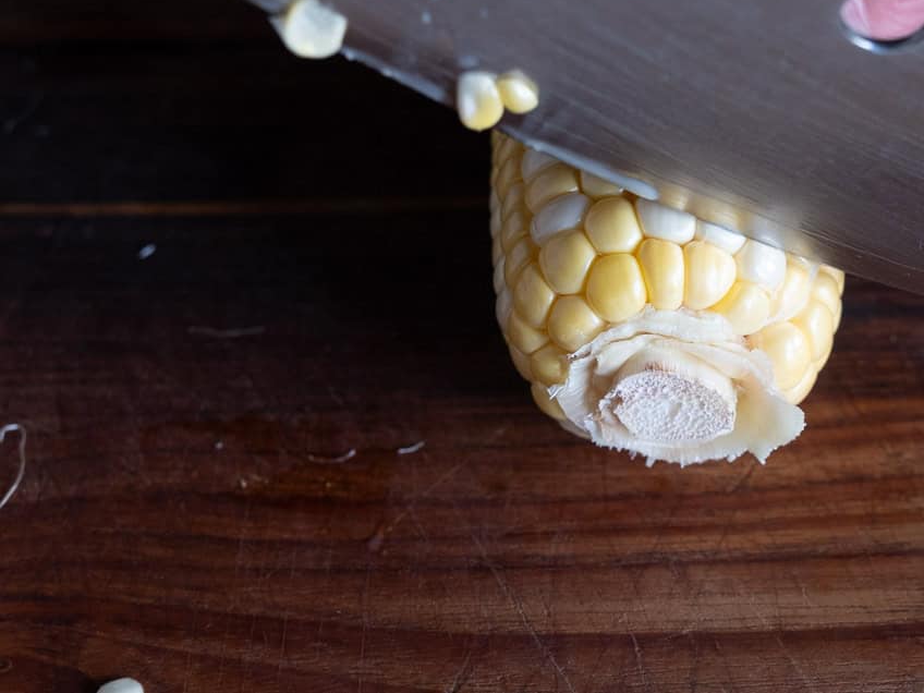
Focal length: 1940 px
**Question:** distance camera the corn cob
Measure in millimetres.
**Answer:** 273 mm.

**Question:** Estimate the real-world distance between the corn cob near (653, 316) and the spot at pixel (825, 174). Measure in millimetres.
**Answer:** 31 mm.

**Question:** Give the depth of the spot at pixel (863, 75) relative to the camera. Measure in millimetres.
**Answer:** 252 mm.

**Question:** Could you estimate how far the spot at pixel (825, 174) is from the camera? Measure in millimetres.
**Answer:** 267 mm.

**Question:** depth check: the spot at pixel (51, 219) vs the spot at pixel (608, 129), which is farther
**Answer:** The spot at pixel (51, 219).

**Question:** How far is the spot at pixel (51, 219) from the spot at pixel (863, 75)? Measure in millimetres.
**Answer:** 144 mm.

